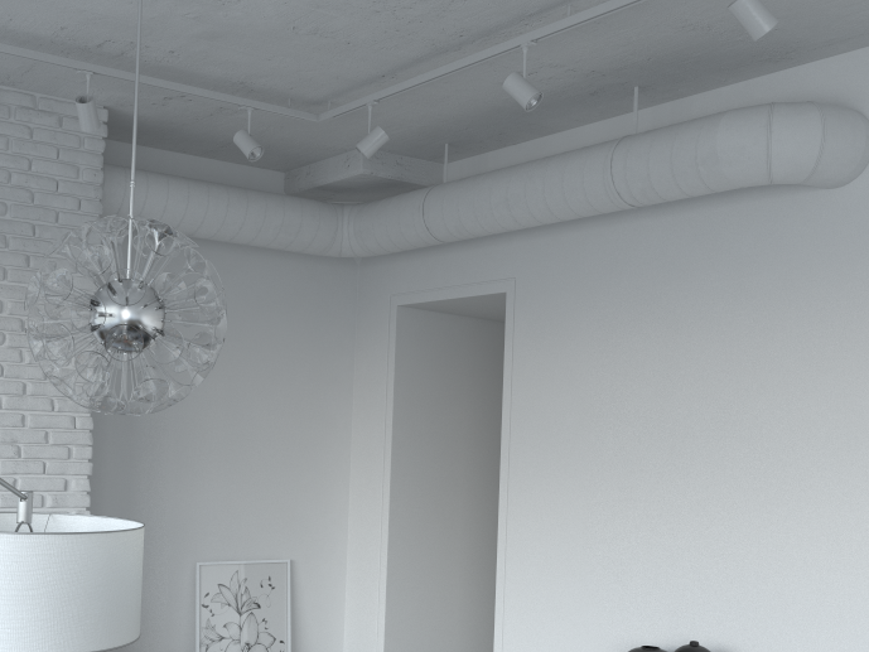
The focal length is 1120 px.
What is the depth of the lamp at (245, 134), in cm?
516.0
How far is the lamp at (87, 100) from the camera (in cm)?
473.6
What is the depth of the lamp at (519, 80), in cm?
420.9
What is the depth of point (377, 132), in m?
4.97
